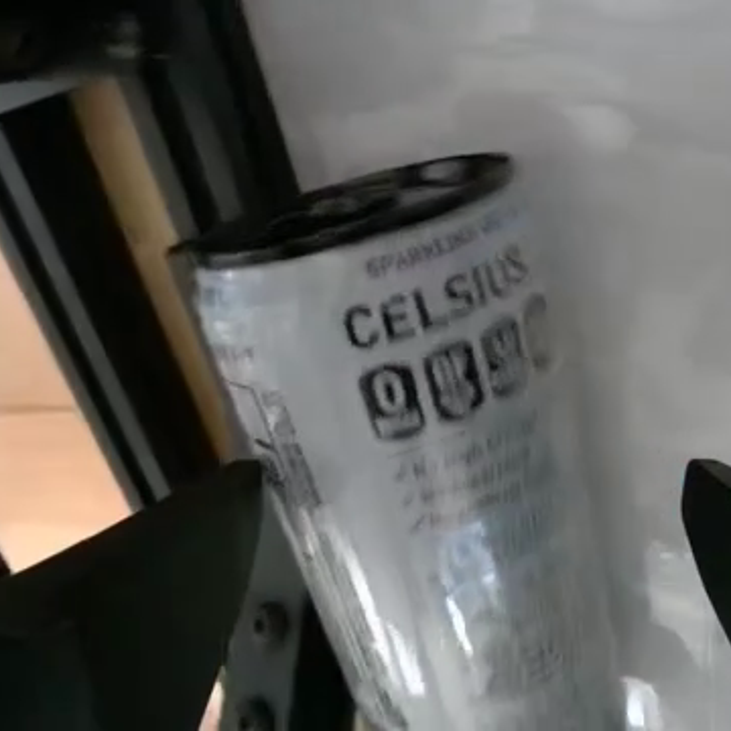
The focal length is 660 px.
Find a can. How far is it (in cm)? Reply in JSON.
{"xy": [374, 297], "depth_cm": 9.1}
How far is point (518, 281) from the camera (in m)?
0.100
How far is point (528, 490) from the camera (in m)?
0.106
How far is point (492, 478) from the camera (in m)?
0.102
